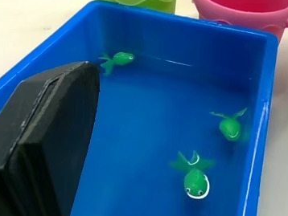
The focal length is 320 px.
<question>Who is nearer to the camera, point column 87, row 92 or point column 9, row 174?</question>
<answer>Point column 9, row 174.</answer>
<question>Depth to point column 158, row 200, please.</question>
<answer>22.3 centimetres.</answer>
<question>From the camera's viewpoint, is point column 243, row 137 closer in than point column 196, row 1? Reply YES or NO.</question>
<answer>YES.</answer>
<question>Camera distance of point column 30, row 85?</question>
<answer>7.3 centimetres.</answer>
<question>What's the z-distance of point column 114, row 29 from the camera?</question>
<answer>32.1 centimetres.</answer>
